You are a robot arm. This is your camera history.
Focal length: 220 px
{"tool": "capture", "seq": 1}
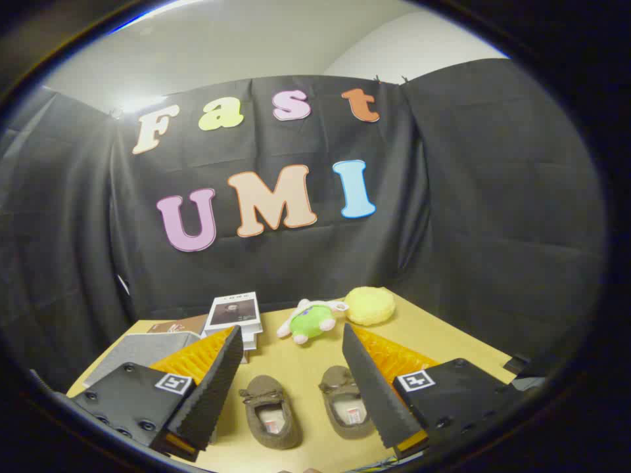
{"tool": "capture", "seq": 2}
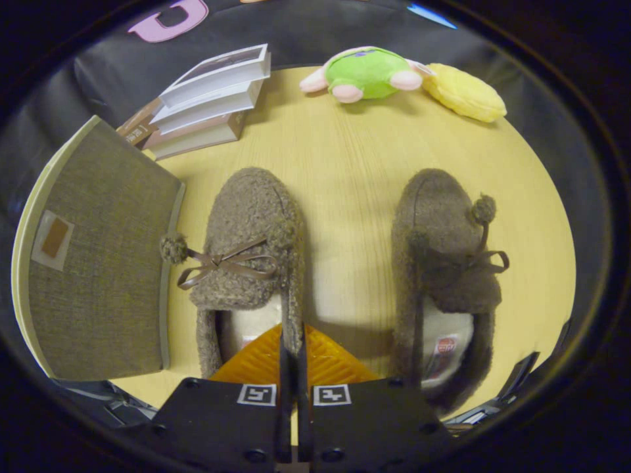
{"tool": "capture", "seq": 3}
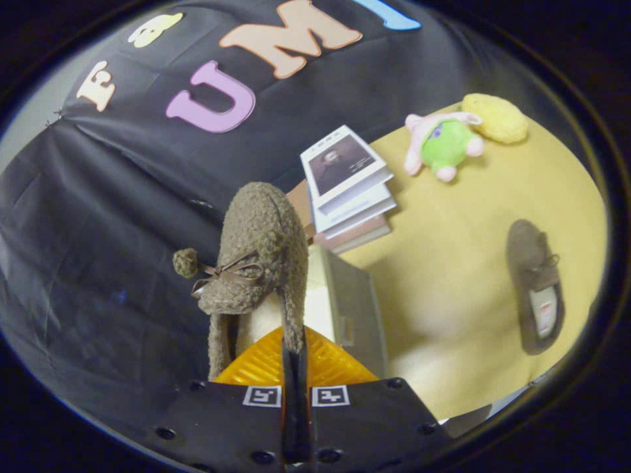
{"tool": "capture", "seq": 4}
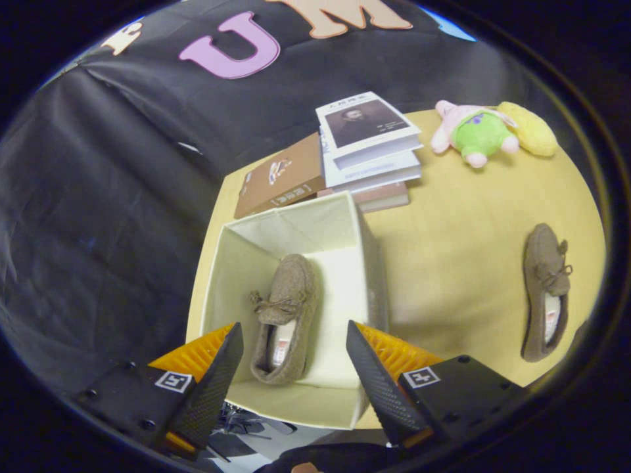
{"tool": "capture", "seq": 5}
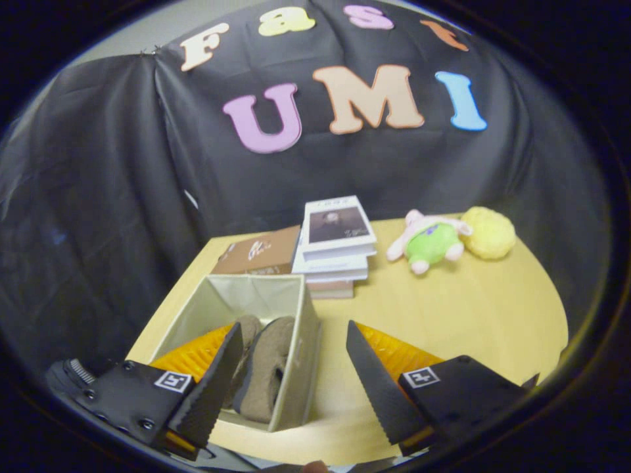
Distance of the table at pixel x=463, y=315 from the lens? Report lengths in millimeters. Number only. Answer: 349
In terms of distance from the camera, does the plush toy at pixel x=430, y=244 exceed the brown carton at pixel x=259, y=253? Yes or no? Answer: No.
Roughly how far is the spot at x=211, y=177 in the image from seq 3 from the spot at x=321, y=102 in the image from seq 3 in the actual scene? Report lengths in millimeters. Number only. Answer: 597
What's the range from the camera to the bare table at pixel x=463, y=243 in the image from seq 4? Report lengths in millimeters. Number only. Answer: 293
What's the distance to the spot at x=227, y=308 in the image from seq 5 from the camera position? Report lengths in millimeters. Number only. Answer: 375
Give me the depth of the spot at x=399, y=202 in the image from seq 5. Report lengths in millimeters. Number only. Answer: 863
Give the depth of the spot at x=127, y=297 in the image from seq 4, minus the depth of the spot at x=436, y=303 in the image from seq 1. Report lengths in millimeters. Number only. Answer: -552
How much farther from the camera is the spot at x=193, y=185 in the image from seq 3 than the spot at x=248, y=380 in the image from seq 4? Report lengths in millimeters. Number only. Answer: 637
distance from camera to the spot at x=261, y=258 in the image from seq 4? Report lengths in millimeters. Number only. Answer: 346
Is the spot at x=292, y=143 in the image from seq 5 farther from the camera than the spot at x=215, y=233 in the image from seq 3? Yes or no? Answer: No.
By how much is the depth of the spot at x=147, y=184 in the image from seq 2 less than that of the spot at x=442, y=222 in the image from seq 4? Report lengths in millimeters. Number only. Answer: 154
